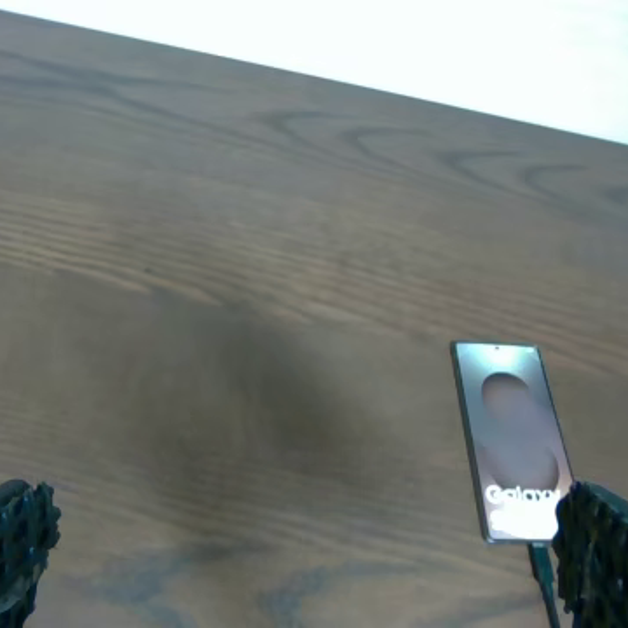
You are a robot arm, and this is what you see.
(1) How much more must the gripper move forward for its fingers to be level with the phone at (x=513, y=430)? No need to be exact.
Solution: approximately 0.29 metres
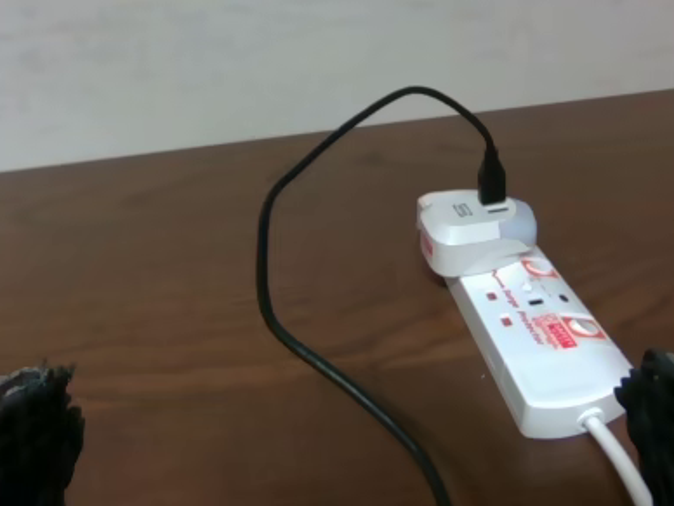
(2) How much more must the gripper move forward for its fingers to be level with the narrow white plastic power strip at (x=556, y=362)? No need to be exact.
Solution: approximately 0.16 metres
